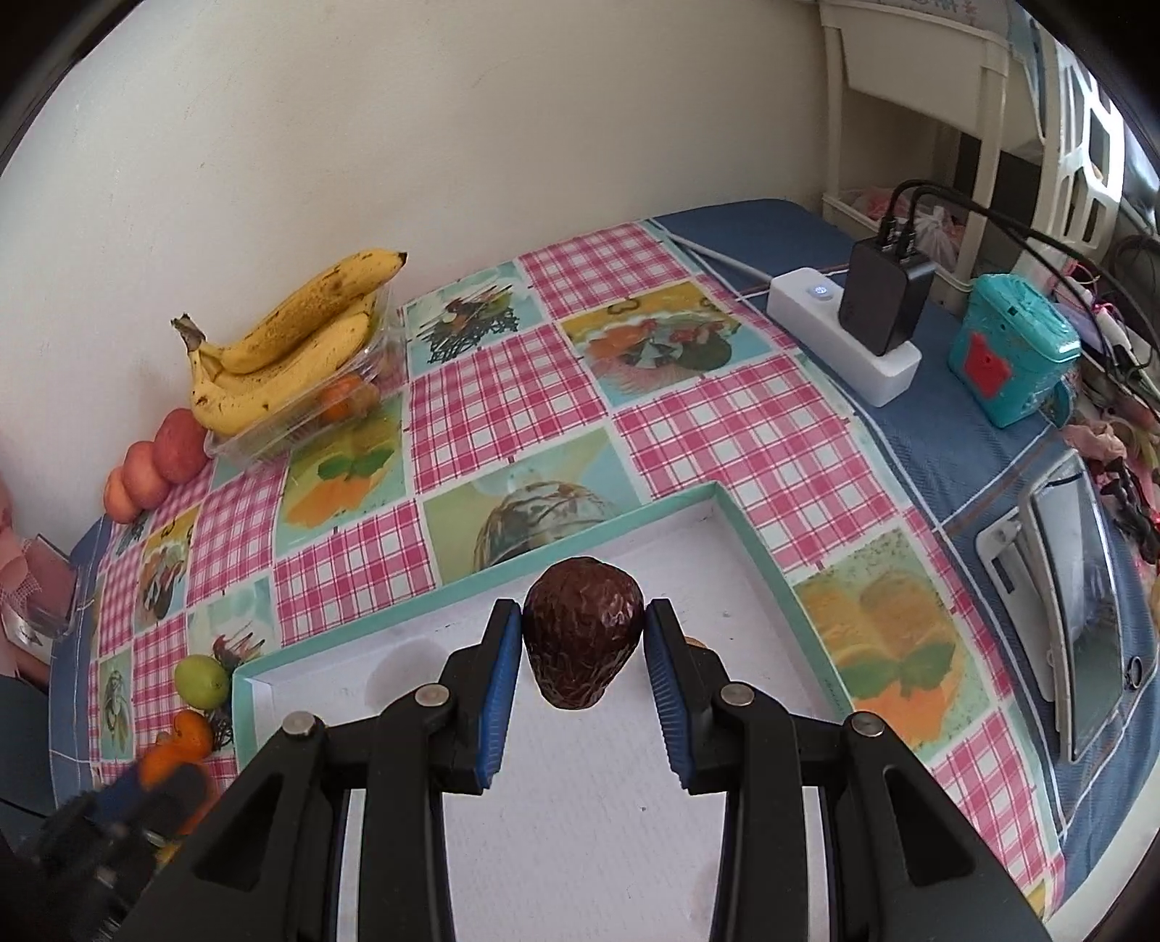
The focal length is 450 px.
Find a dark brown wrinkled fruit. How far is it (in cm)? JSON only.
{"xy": [581, 609], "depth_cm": 11.2}
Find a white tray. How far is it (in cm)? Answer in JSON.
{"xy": [586, 842], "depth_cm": 14.8}
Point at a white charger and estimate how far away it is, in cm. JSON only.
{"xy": [803, 299], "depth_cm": 25.2}
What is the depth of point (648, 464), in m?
0.235
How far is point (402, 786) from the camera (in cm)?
5.4
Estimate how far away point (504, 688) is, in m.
0.090
